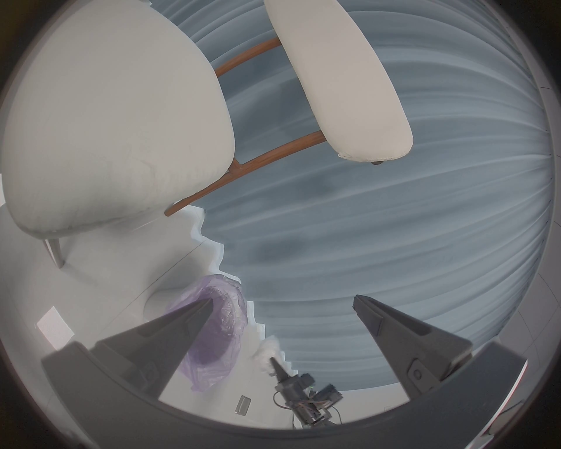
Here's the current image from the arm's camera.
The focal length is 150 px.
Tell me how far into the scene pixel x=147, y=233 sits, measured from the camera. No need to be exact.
43 centimetres or so.
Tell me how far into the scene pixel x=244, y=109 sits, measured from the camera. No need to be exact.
39 centimetres or so.
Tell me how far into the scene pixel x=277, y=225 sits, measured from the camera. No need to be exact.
56 centimetres or so.
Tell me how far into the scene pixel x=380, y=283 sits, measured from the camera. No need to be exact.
53 centimetres or so.
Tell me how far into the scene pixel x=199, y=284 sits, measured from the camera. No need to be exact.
30 centimetres or so.
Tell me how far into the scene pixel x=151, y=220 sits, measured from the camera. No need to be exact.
45 centimetres or so.
